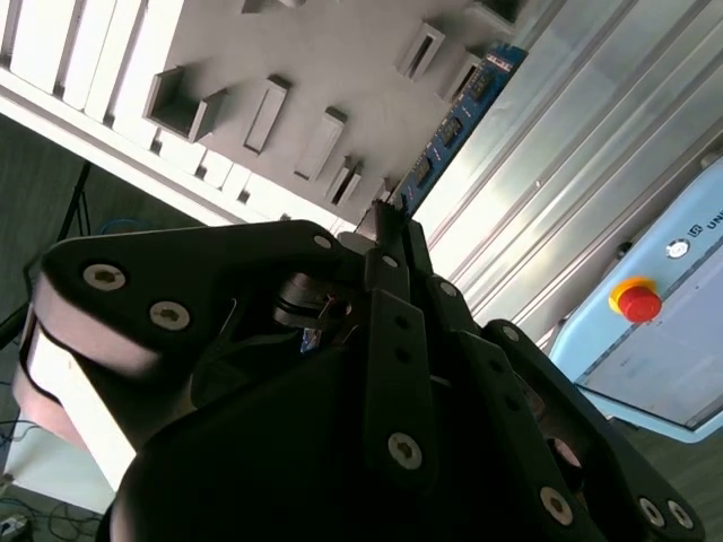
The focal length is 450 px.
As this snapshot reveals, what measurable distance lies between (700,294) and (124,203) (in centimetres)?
135.0

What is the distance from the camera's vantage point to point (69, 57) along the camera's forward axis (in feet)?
1.084

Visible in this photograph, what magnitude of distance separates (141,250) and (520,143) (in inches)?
12.79

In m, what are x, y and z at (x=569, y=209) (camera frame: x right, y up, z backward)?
(0.176, 0.049, -0.373)

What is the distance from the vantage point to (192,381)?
77mm

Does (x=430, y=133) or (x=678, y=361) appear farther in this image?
(x=678, y=361)

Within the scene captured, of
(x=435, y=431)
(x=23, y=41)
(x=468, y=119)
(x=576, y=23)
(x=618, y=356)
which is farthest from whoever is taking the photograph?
(x=618, y=356)

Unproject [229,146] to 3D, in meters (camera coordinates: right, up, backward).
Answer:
(-0.103, 0.096, -0.352)

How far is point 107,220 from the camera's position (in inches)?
52.05

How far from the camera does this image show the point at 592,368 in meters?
0.414

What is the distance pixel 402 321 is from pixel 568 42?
303 mm

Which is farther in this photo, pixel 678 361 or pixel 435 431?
pixel 678 361

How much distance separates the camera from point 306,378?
0.079 metres

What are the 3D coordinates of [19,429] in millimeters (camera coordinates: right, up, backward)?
(-1262, -602, -1640)

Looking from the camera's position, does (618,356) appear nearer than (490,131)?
No

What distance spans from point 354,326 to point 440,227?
29.9 centimetres

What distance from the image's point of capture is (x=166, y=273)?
0.082 metres

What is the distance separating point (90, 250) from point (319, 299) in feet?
0.171

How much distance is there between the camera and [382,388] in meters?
0.076

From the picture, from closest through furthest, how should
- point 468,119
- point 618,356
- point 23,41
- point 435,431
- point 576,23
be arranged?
1. point 435,431
2. point 468,119
3. point 576,23
4. point 23,41
5. point 618,356

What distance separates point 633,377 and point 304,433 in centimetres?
45.2

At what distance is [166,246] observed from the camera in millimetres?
88

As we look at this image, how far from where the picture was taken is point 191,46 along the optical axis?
1.037 feet
